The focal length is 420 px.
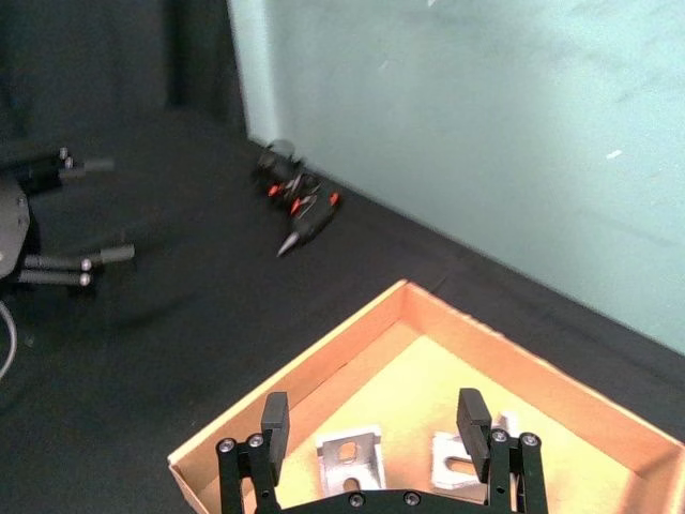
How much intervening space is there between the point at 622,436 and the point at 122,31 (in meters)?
0.833

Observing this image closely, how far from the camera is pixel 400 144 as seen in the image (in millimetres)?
789

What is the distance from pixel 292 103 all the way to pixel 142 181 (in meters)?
0.535

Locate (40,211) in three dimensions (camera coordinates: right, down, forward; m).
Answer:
(-0.326, -0.050, 0.452)

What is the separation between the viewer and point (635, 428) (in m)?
0.248

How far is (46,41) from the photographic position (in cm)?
63.9

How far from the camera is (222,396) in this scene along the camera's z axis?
287 millimetres

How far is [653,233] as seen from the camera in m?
0.554

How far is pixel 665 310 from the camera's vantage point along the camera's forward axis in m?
0.586

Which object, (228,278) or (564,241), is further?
(564,241)

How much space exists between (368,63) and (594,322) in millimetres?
598

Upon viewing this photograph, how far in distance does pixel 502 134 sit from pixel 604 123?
13.8 centimetres

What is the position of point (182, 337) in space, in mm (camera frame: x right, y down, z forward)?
(-123, 62, 325)

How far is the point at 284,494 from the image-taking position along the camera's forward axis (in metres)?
0.238

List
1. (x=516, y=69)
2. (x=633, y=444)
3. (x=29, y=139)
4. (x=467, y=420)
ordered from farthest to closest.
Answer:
(x=29, y=139), (x=516, y=69), (x=633, y=444), (x=467, y=420)

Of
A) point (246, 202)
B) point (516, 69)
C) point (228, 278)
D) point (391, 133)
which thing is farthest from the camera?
point (391, 133)

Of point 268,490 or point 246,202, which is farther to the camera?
point 246,202

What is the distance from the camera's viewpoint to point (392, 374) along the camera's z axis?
307 millimetres

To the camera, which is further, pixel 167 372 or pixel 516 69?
pixel 516 69

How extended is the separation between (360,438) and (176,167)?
0.442m

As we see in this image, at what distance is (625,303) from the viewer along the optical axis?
62.3 centimetres

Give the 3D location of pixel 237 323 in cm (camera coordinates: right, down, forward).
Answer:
(-8.4, 5.3, 34.0)

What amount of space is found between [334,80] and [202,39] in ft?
0.896
